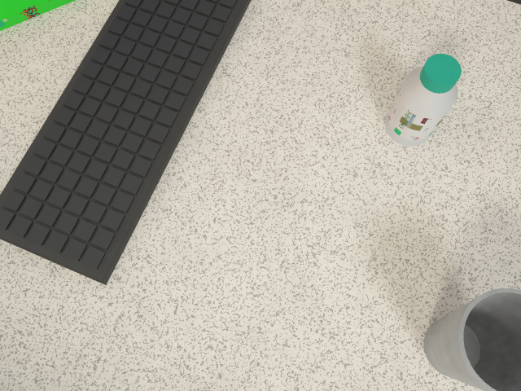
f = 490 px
[request] Does the cup near <482, 342> fall at a range of less than 20 centimetres from the camera? Yes or no?
[reply] no
[request] Depth-wise, the keyboard near <115, 132> or the point at <518, 358>: which comes first?
[reply] the point at <518, 358>
[request] is the bottle near <423, 100> further away than 22 centimetres from cam
Yes or no?
[reply] yes
[request] Can you tell if the point at <133, 383> is more than 71 centimetres away from the camera? Yes or no?
[reply] no
[request] Work out how far the point at <61, 123> is from the camera's viewpoint. Write numbers in words.
[reply] forty-nine centimetres
[request] How far does the camera sit from the point at <0, 18>? Write numbers in words.
[reply] fifty-three centimetres
